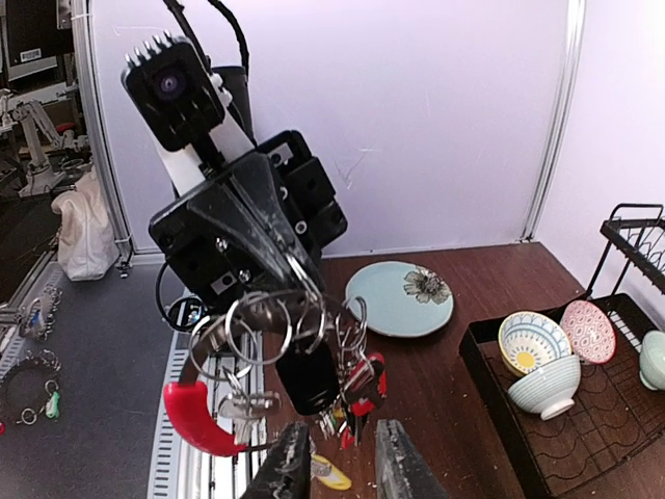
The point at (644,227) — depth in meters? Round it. 0.44
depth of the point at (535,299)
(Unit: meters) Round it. 0.64
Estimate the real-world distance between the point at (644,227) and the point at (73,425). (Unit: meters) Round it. 0.95
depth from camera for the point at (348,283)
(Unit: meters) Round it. 0.65
